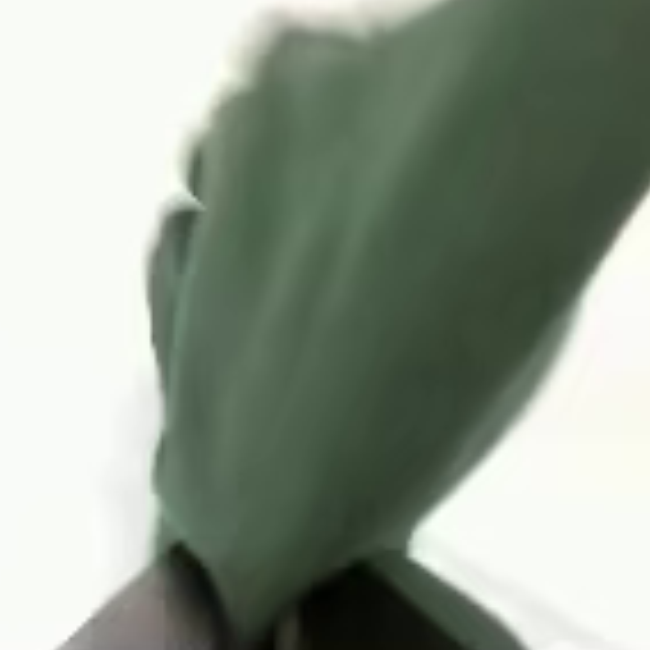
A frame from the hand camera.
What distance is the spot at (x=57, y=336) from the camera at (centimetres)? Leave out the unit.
46.0
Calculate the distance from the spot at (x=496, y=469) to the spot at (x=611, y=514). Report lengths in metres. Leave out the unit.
0.044
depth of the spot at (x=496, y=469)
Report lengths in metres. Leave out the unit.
0.402
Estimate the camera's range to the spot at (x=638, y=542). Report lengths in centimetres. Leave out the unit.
37.7
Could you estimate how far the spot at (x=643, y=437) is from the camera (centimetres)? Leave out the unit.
37.4
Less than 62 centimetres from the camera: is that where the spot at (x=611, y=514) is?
yes
